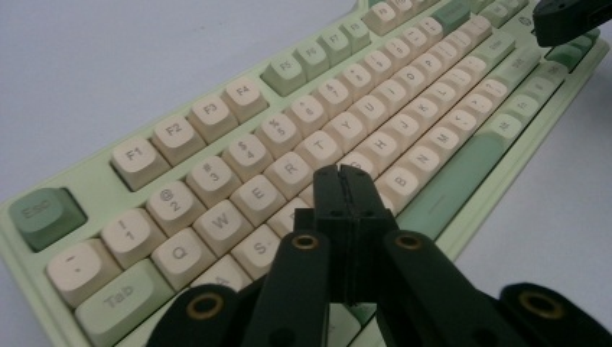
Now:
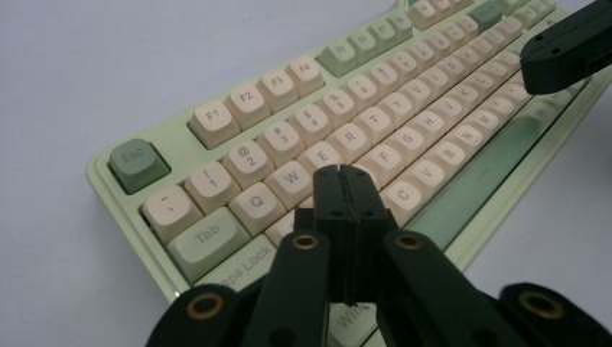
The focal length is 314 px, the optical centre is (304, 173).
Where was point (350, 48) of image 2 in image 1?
[296, 63]
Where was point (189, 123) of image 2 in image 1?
[111, 162]
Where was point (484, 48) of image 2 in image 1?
[447, 53]
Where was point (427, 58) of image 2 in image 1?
[384, 69]
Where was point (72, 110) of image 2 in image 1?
out of view
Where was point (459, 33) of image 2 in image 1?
[421, 39]
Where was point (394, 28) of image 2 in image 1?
[348, 36]
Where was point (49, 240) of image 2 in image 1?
out of view
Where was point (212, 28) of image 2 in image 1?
[160, 39]
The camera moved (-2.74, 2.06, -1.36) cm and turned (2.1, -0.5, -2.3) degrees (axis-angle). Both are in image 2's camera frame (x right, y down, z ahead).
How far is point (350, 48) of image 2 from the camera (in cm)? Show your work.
In image 1: (296, 63)
Lens distortion: small
With the camera's turn undone = (296, 63) rotated by (-2.1, 0.5, 2.3) degrees = (303, 76)
Shift in x = 303 - 350 = -47 px
Pixels from centre = 303 - 304 = -1 px
Depth = (focal length * move right - pixels from centre * move ahead) / shift = (314 * (-2.74) - (-1) * (-1.36)) / (-47) = (-860.36 - 1.36) / (-47) = -861.72 / (-47) = 18.3 cm
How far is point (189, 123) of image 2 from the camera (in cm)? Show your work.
In image 1: (111, 162)
Lens distortion: small
With the camera's turn undone = (111, 162) rotated by (-2.1, 0.5, 2.3) degrees = (115, 166)
Shift in x = 115 - 189 = -74 px
Pixels from centre = 115 - 304 = -189 px
Depth = (focal length * move right - pixels from centre * move ahead) / shift = (314 * (-2.74) - (-189) * (-1.36)) / (-74) = (-860.36 - 257.04) / (-74) = -1117.4 / (-74) = 15.1 cm
